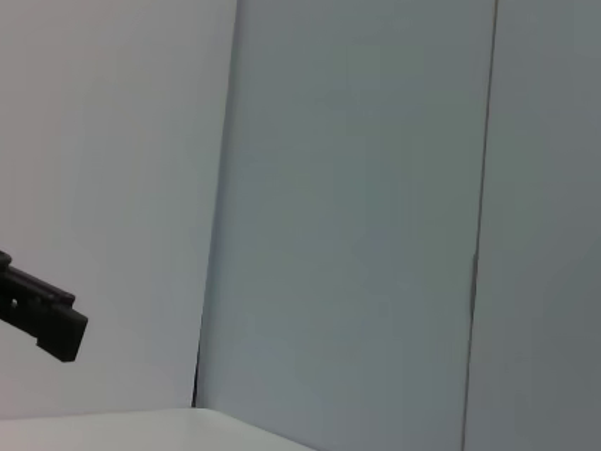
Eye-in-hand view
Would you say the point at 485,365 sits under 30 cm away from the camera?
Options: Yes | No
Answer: No
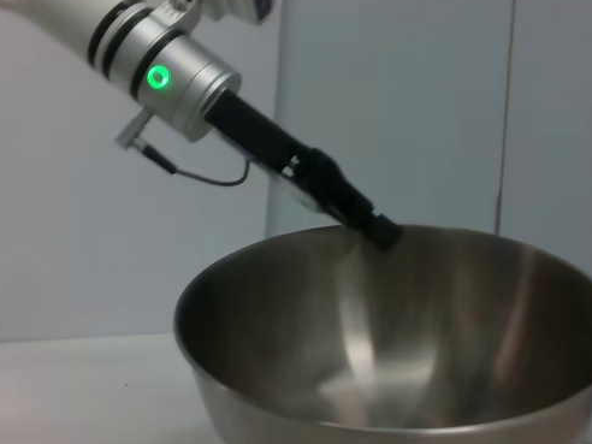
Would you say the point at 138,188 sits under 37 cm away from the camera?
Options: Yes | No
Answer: No
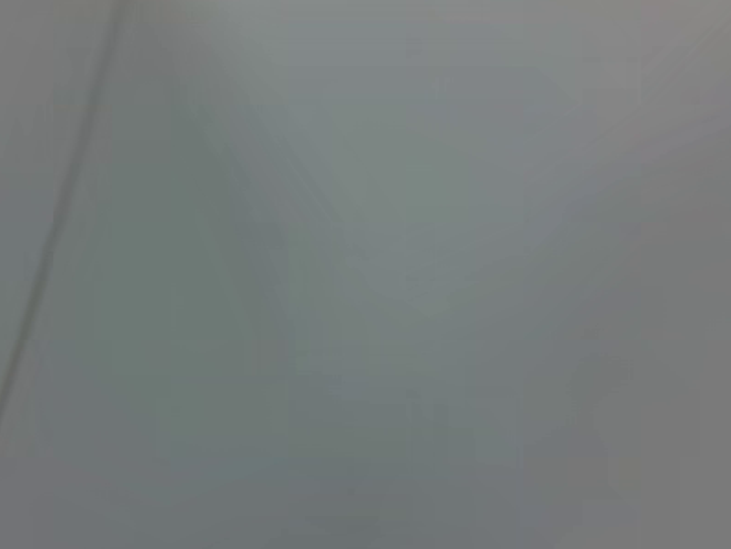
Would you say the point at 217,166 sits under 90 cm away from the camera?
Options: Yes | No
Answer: Yes
